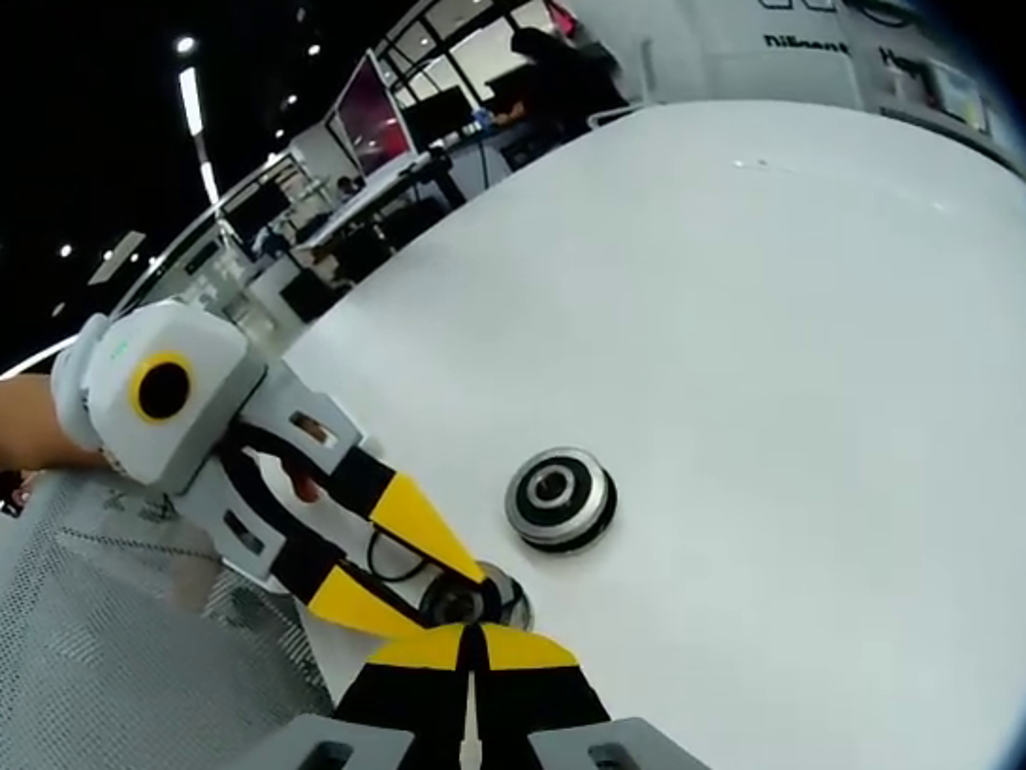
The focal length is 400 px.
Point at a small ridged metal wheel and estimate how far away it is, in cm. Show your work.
Pixel: (561, 497)
Edges: (520, 534), (600, 467)
Span in pixels = √((600 − 520)² + (534 − 467)²) = 104 px
Physical span ≈ 4.0 cm
Depth = focal length × physical span ÷ span in pixels = 400 × 4.0 ÷ 104 = 15.4 cm
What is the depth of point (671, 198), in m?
0.309
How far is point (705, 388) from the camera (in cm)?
16.6
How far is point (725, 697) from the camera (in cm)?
8.5
